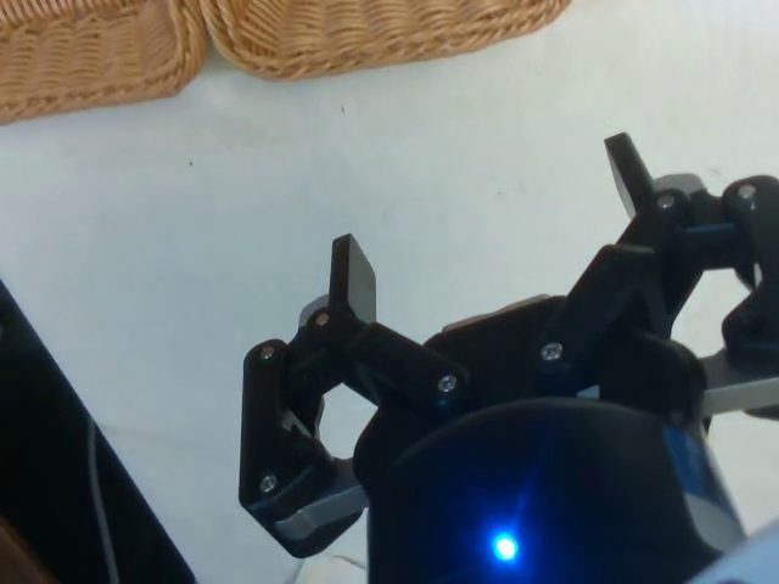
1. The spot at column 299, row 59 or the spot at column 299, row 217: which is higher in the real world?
The spot at column 299, row 59
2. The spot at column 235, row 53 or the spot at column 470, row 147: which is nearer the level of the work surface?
The spot at column 470, row 147
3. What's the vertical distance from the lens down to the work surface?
45 centimetres
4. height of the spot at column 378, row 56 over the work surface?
6 centimetres
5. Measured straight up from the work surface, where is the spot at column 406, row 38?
6 centimetres
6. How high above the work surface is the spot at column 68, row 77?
5 centimetres
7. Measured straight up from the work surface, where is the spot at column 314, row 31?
5 centimetres
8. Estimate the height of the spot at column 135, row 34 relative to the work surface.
3 centimetres
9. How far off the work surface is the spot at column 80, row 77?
6 centimetres
